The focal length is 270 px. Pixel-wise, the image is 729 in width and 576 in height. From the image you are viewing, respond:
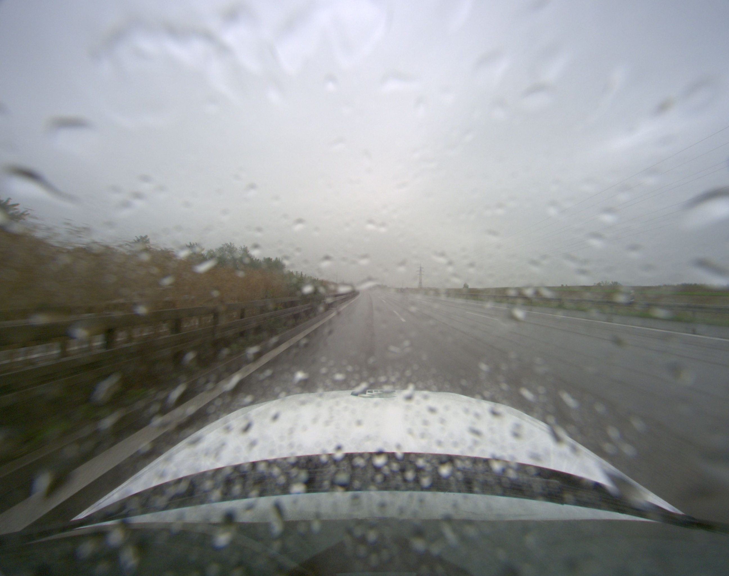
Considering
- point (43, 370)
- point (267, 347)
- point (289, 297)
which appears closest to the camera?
point (43, 370)

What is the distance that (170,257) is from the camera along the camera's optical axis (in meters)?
5.87

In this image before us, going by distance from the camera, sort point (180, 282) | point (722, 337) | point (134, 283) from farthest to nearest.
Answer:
1. point (722, 337)
2. point (180, 282)
3. point (134, 283)

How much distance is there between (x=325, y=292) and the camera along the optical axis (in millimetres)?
17734

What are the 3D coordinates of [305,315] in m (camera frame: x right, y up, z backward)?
(-3.28, -1.48, -14.03)

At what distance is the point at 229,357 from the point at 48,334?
9.77ft

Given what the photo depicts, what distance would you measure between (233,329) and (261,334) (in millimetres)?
1664

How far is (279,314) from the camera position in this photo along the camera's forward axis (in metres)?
10.3

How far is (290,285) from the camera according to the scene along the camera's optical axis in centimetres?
1309

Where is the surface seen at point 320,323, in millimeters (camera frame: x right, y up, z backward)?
(-2245, -1654, -12397)

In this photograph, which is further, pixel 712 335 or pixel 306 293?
pixel 306 293

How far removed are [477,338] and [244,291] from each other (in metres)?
6.99

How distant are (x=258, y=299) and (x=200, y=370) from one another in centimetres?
544

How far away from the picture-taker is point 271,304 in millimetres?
10235

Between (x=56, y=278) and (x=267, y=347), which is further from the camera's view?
(x=267, y=347)

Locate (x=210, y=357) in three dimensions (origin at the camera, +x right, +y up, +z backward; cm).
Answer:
(-322, -142, -552)

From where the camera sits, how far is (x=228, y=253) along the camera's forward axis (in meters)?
60.3

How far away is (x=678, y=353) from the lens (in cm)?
603

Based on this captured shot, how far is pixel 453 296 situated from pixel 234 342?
43.0 metres

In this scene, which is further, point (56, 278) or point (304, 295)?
point (304, 295)

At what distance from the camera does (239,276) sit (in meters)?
8.85

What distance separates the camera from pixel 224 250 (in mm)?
61293

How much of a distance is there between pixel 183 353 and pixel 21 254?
6.92ft
